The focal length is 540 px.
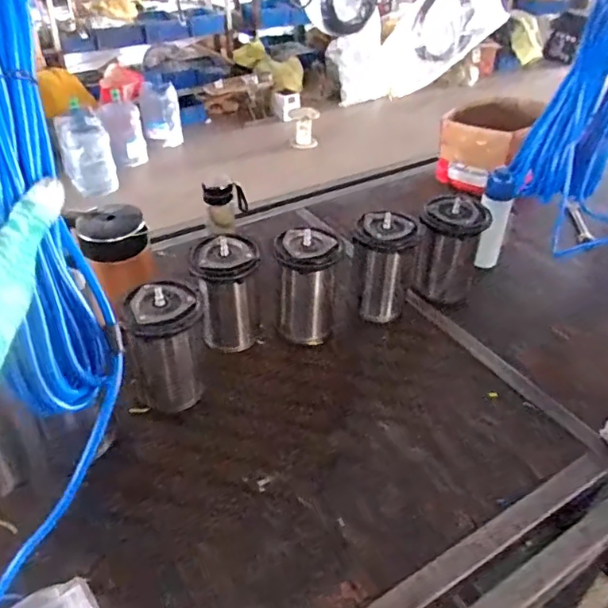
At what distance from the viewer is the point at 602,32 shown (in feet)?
2.768

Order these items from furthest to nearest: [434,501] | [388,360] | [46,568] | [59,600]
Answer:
[388,360]
[434,501]
[46,568]
[59,600]

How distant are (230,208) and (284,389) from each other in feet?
1.492

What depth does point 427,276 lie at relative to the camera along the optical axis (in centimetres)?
121.7

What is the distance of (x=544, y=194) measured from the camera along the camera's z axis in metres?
1.022

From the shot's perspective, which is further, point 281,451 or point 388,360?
point 388,360

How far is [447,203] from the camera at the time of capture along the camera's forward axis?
1.152 m

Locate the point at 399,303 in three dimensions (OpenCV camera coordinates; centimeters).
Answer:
(20.7, -0.3, 120.6)

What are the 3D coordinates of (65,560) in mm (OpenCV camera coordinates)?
(-359, 384, 829)

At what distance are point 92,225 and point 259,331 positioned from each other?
0.398 meters

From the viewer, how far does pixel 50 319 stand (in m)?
0.390

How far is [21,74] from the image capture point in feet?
1.178

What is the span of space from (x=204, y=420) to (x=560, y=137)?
79.6 centimetres

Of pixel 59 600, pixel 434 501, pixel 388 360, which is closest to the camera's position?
pixel 59 600

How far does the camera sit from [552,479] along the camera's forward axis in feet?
3.054

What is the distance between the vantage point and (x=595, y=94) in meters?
0.915

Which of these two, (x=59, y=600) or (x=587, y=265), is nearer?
(x=59, y=600)

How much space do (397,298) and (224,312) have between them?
387mm

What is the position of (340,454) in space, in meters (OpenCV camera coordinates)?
(0.060, 0.251, 0.942)

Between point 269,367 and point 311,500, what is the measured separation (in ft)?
0.998

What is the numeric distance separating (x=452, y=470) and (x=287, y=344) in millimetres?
398

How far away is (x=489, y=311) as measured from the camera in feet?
4.036

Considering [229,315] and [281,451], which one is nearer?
[281,451]
